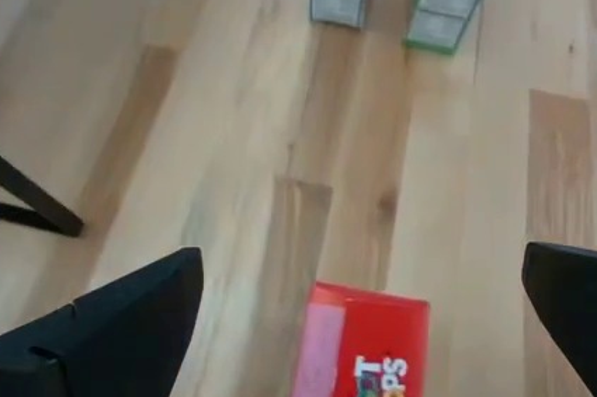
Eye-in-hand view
Operator: How much does the wrist need to advance for the fingertips to be even with the red cardboard cereal box at (361,364) (centimeters)? No need to be exact. Don't use digits.
Robot: four centimetres
Operator: In the eye-in-hand camera, how far vertically is the red cardboard cereal box at (361,364) from the gripper's approach line (centimeters)? No need to be exact. Don't use digits.
Robot: six centimetres down
